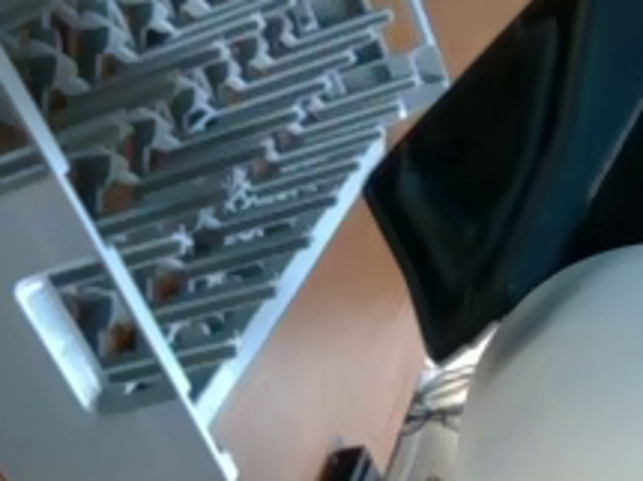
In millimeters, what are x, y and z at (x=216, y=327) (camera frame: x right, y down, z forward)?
(-57, 49, 548)

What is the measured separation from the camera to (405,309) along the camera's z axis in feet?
2.825

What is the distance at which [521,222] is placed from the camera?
0.431 ft

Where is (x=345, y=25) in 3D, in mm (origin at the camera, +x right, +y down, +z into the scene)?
(20, -157, 734)

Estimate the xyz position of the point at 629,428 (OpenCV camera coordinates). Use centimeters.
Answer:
(2.5, 1.5, 7.5)

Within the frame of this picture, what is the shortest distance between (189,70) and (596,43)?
18.46 inches

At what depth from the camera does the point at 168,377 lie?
381 millimetres

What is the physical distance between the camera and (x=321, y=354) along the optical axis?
70.1 centimetres

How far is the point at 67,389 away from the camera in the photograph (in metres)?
0.390

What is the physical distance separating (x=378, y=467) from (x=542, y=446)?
0.634 m

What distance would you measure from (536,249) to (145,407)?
11.16 inches

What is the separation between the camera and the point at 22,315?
379mm

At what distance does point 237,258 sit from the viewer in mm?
572

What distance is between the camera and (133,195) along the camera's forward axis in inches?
20.86

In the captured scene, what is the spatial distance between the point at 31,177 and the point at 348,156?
352 millimetres

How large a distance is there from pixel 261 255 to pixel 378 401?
23.0 centimetres

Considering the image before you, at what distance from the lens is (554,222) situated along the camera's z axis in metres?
0.131

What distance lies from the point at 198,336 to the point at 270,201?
5.18 inches
